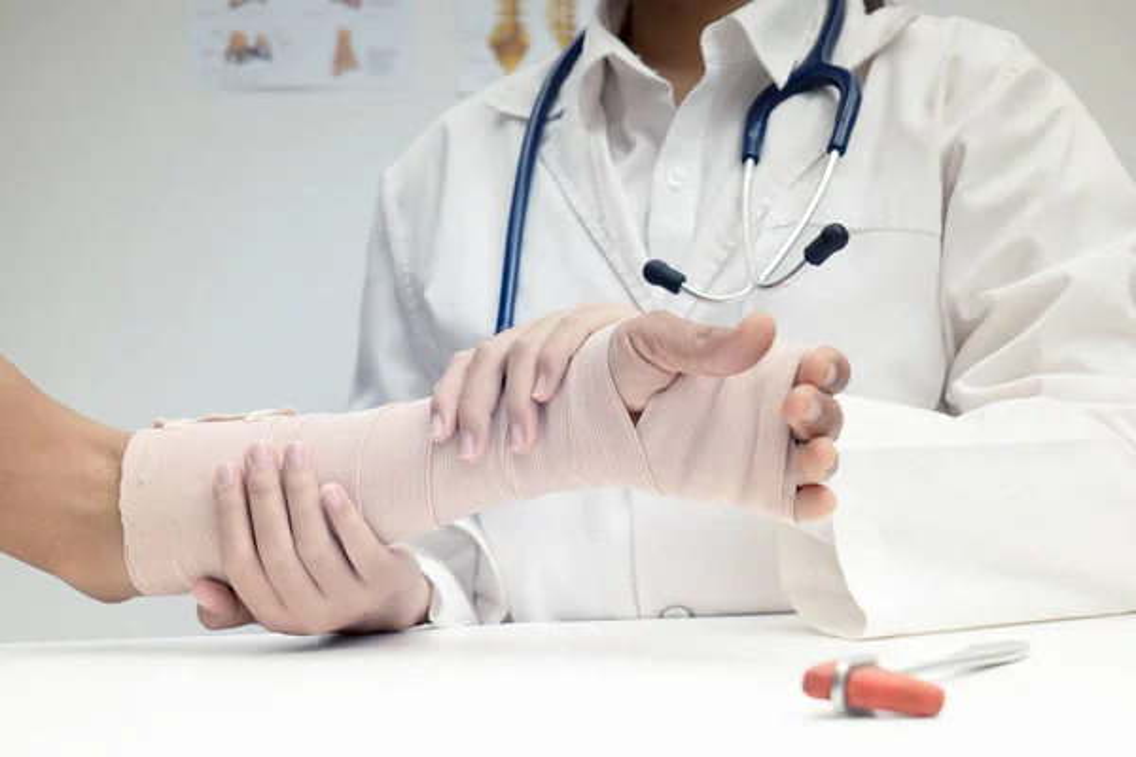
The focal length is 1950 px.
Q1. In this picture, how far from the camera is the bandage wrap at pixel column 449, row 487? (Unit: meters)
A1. 0.907 m

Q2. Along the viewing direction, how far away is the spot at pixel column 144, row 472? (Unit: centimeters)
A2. 94.7 cm

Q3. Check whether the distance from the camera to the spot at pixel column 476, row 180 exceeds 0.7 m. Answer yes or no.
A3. Yes

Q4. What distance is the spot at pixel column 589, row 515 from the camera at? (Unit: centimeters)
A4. 107.2 cm

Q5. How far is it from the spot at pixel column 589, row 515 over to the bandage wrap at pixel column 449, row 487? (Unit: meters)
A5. 0.179 m

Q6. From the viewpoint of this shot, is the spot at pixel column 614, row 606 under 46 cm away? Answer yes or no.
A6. No

